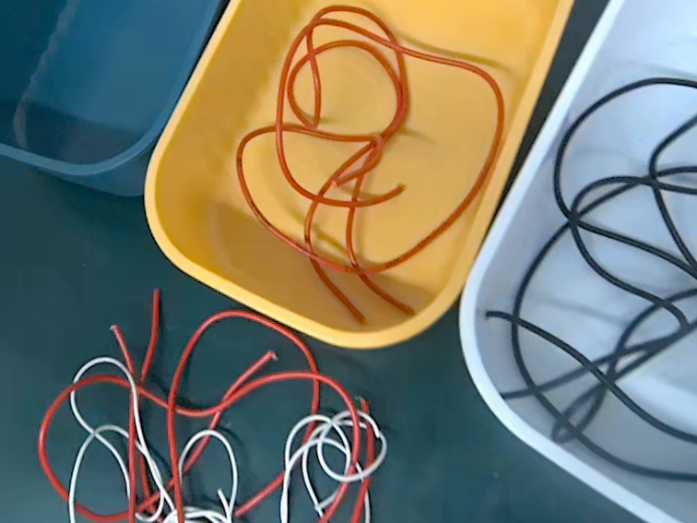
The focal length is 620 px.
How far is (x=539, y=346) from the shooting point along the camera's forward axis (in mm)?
331

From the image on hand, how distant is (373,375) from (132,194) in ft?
0.57

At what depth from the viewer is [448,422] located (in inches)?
12.90

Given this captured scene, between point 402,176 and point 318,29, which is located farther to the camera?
point 318,29

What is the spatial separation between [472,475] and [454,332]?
0.211 feet

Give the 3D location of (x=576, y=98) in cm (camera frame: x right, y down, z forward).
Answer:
(10.2, -7.1, 30.3)

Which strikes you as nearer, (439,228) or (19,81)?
(439,228)

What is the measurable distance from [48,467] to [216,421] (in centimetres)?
10.0

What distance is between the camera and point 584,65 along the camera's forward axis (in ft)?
0.99

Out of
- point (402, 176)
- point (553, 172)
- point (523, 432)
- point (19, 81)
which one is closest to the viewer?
point (523, 432)

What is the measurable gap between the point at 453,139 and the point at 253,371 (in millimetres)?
166

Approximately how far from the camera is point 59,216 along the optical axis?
0.38m

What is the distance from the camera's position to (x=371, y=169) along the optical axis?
0.36 meters

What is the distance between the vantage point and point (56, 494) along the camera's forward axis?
0.33 meters

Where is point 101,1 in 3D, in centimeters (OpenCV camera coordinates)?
(-18.1, -17.9, 42.1)

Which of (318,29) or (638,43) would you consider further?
(318,29)

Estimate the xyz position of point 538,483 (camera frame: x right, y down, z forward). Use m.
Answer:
(0.085, 0.095, 0.317)

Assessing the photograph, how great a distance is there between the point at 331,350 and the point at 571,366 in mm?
116

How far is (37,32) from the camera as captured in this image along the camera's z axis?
1.298ft

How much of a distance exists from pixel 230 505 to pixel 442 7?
0.974 feet

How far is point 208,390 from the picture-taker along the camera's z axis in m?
0.34

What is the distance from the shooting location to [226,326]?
1.147ft

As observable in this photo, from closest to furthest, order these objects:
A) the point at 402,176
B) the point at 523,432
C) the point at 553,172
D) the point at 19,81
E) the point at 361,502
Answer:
the point at 523,432
the point at 361,502
the point at 553,172
the point at 402,176
the point at 19,81
